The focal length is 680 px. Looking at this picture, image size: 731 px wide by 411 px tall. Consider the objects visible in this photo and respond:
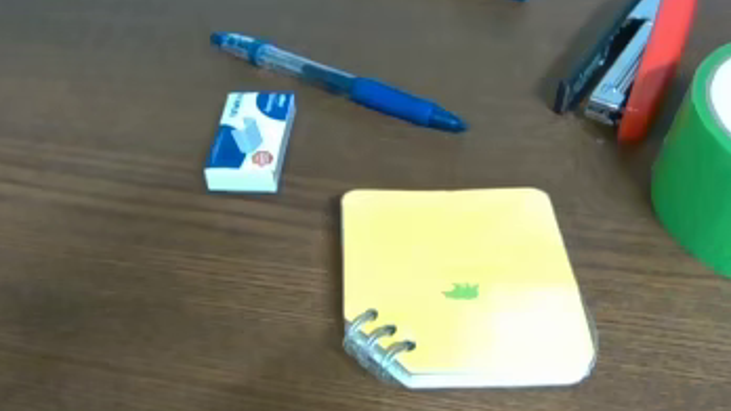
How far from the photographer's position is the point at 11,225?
0.923 feet

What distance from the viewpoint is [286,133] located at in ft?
0.980

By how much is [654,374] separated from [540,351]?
0.136 feet

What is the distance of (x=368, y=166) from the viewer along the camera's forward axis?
302mm

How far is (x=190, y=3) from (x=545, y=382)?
291mm

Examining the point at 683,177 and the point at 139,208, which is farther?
the point at 139,208

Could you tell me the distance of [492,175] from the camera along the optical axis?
0.297 meters

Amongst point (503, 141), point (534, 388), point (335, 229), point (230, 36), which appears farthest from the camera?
point (230, 36)

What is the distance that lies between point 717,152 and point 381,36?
18.1 cm

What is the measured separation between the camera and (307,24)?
1.230ft

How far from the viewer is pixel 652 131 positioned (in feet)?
1.028

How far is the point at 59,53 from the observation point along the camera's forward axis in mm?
363

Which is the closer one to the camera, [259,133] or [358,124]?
[259,133]

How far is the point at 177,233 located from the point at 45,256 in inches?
2.17

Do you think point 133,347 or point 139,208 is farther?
point 139,208

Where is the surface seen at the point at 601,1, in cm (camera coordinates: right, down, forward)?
(12.7, -11.1, 38.3)

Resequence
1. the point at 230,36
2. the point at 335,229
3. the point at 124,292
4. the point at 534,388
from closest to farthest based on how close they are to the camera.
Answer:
1. the point at 534,388
2. the point at 124,292
3. the point at 335,229
4. the point at 230,36

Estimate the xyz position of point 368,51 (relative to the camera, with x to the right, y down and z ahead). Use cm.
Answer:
(0.1, -8.0, 35.7)

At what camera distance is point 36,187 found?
0.296m

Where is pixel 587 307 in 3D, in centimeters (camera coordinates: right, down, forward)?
(7.9, 3.7, 25.4)

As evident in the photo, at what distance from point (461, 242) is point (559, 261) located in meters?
0.035

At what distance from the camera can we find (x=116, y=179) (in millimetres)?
299

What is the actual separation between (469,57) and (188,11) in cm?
16.2
